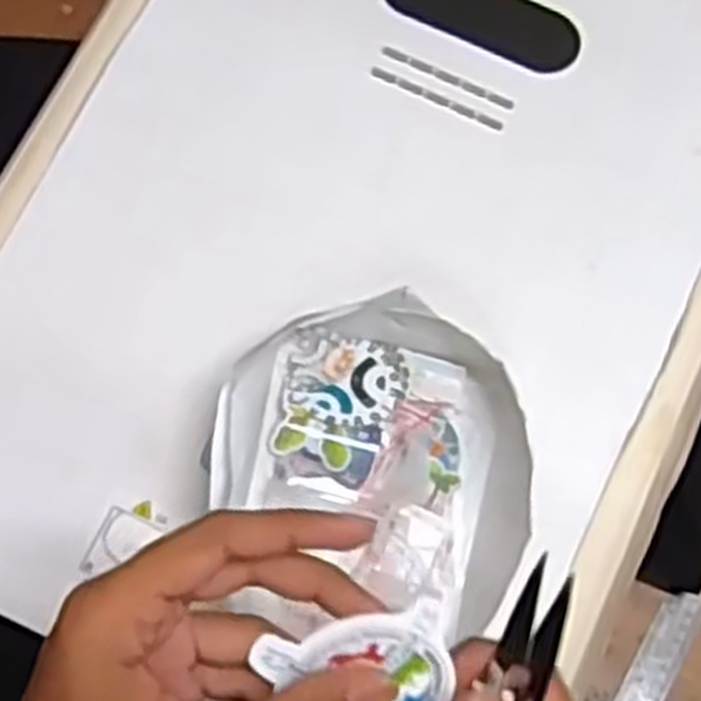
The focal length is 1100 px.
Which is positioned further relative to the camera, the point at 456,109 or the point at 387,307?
the point at 456,109

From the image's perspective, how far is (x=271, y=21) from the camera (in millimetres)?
648

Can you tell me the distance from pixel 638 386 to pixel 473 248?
0.387 ft

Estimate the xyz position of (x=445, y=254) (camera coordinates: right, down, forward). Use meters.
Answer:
(0.053, -0.053, 0.615)

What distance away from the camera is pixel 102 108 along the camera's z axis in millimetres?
623

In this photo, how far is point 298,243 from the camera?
2.031ft

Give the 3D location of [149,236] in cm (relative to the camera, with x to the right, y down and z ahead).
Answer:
(-11.1, -6.3, 60.9)

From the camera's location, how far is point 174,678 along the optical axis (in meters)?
0.354

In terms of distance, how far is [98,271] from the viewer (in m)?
0.601

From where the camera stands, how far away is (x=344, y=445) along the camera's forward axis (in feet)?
1.823

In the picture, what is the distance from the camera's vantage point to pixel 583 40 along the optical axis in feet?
2.137

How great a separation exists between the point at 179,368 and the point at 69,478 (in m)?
0.083

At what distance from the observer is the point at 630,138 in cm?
63.6

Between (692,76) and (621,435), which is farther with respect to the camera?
(692,76)

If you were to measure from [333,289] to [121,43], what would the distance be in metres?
0.189

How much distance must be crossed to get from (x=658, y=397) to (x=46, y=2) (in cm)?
56.3

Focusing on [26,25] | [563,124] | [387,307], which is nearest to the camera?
[387,307]

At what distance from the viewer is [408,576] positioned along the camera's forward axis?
54.6 centimetres

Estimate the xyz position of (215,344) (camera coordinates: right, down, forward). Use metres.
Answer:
(-0.074, -0.003, 0.600)

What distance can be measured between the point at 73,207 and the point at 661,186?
32.8cm

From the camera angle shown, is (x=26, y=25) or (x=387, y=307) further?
(x=26, y=25)

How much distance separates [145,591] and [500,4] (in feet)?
1.501

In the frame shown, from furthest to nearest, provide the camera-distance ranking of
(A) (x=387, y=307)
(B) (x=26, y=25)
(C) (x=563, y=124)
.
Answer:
1. (B) (x=26, y=25)
2. (C) (x=563, y=124)
3. (A) (x=387, y=307)
